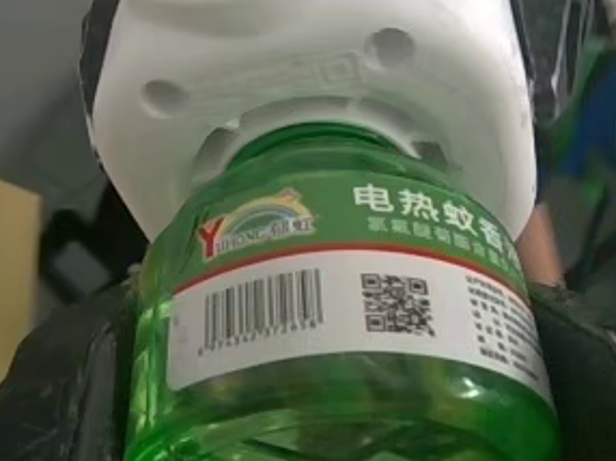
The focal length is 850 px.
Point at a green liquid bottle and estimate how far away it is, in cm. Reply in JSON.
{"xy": [341, 395], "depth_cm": 6.7}
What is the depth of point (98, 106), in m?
0.101
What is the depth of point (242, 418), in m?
0.070
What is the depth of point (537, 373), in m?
0.075
